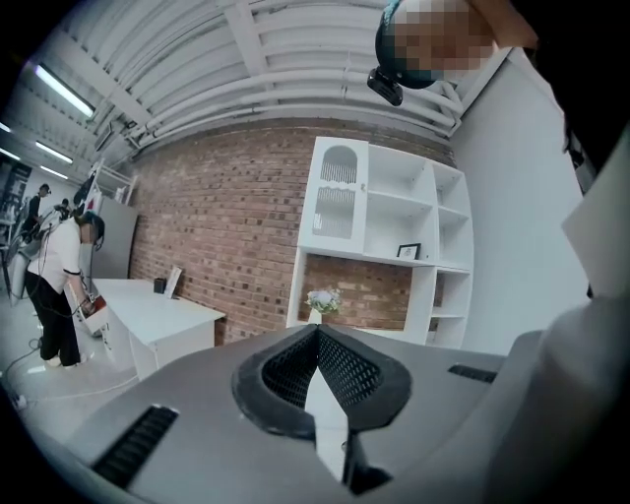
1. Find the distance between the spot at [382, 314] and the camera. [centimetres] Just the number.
92.1
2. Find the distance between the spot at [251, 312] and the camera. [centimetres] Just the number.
95.7
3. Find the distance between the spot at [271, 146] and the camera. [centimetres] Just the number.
114.1
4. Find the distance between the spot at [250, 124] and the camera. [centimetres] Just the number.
120.6
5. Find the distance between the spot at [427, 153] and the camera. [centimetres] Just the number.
108.7
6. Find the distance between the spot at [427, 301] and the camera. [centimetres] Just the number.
65.8
